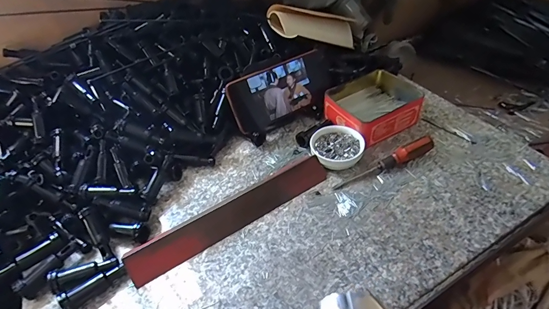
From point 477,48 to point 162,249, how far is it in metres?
0.68

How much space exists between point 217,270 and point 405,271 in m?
0.20

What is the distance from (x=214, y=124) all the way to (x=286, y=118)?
121 millimetres

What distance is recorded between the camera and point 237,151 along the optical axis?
50.5 centimetres

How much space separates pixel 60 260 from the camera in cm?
37.0

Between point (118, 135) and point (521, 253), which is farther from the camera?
point (521, 253)

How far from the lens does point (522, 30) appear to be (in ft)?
2.07

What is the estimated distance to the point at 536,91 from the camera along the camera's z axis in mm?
608

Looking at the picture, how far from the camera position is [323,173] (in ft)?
1.48

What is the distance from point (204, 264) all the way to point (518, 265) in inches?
28.76

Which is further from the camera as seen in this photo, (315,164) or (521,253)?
(521,253)

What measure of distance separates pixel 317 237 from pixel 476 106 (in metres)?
0.41

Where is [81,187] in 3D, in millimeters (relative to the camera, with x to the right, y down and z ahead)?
(-242, 41, 416)

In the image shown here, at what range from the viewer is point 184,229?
383mm

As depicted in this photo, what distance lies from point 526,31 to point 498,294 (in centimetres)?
57.6

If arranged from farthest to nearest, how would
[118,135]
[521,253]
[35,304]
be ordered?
[521,253]
[118,135]
[35,304]

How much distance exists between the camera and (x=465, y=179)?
435mm

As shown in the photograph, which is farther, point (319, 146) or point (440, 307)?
point (440, 307)

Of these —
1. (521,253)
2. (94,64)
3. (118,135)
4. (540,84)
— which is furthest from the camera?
(521,253)

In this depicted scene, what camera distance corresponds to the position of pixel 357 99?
58.3cm

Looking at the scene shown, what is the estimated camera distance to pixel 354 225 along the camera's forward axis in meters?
0.40

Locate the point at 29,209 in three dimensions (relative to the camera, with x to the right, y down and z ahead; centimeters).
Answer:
(-30.9, 7.0, 42.0)

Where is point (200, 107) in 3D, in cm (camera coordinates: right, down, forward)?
(-11.3, -7.2, 50.7)
